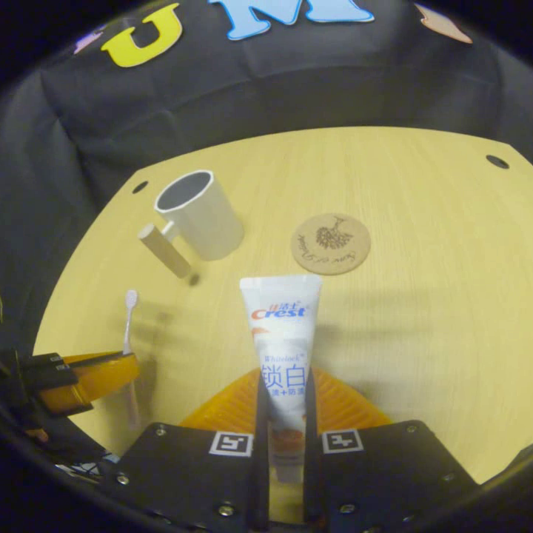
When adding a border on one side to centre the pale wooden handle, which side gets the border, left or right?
left

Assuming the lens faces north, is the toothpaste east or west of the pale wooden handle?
east

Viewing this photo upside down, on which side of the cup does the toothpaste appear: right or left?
left

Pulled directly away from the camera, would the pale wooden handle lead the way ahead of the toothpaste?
yes

